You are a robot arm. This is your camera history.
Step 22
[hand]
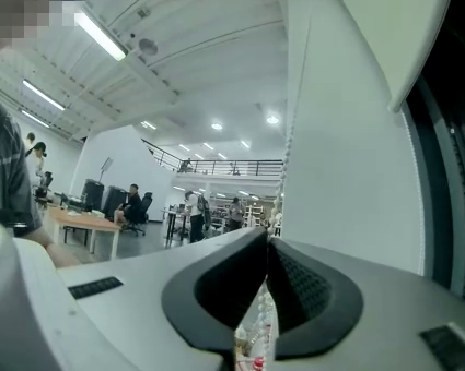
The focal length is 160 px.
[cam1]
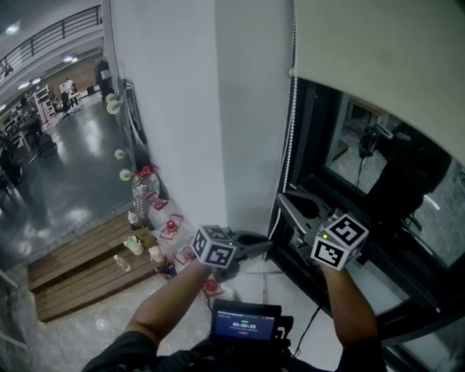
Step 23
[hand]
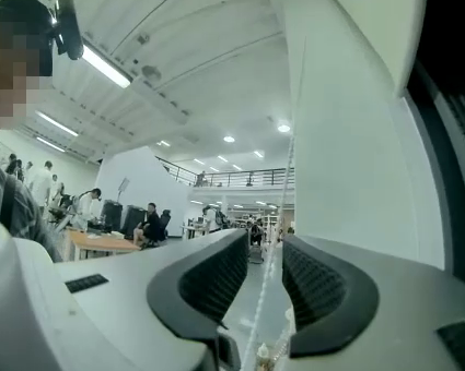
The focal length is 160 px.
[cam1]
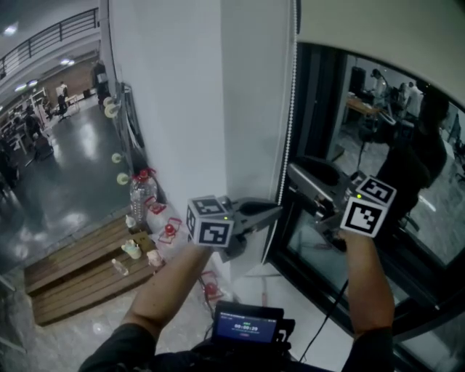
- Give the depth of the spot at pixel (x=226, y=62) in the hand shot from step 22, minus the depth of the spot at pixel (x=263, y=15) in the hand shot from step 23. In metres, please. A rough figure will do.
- 0.7 m.
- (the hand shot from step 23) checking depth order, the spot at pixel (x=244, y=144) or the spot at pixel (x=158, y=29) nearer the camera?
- The spot at pixel (x=158, y=29).
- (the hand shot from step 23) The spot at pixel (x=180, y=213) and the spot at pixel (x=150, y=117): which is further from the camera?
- The spot at pixel (x=180, y=213).
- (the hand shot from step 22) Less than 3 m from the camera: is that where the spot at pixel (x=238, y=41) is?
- Yes.
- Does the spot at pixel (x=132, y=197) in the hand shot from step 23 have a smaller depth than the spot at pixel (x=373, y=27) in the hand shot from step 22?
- No.
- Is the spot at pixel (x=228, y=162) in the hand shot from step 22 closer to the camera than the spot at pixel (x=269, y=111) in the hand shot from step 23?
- No.
